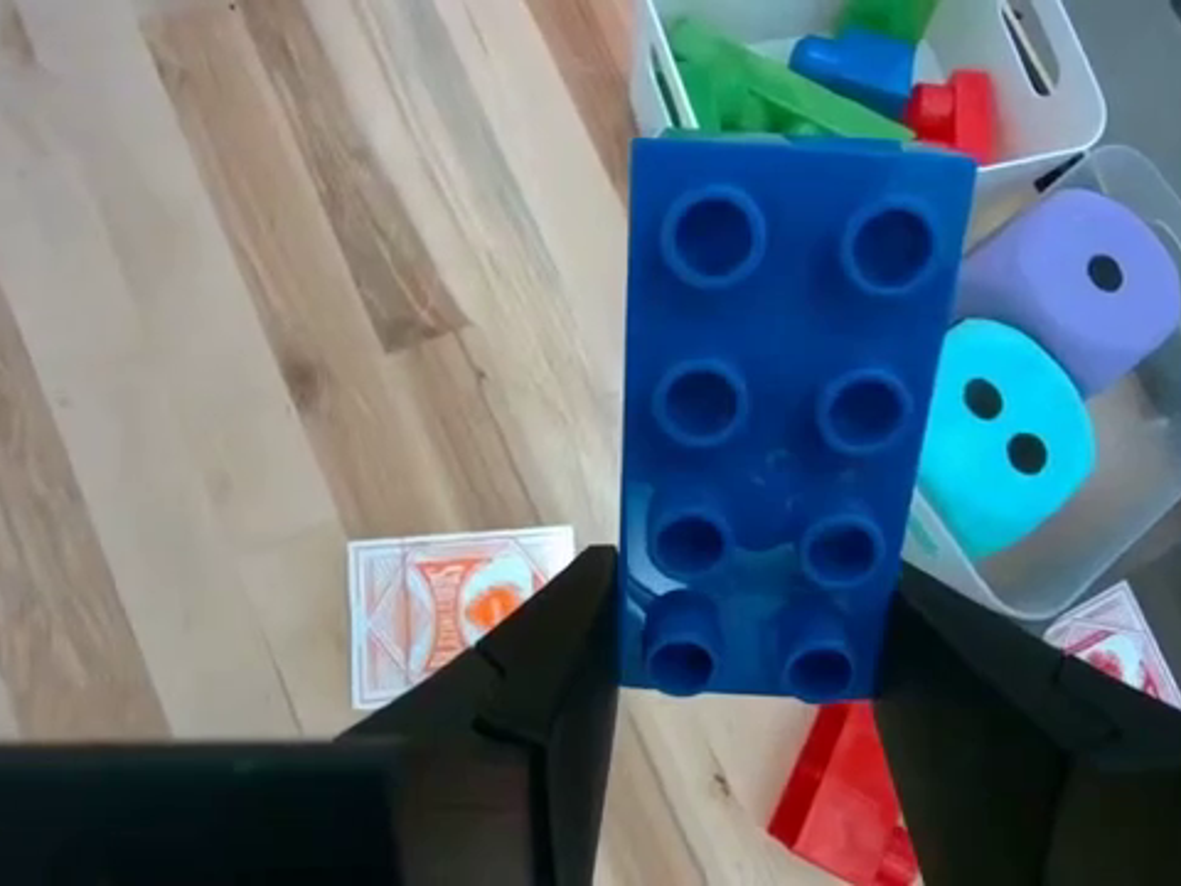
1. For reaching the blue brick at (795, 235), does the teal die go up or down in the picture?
up
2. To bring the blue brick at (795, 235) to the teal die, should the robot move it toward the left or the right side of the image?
right
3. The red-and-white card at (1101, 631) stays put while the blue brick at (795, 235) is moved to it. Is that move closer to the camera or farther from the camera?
farther
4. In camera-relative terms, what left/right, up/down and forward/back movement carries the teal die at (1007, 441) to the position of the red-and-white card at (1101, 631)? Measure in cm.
right: 5.8 cm, down: 8.3 cm and forward: 3.8 cm
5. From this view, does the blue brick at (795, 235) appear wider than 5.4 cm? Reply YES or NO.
NO
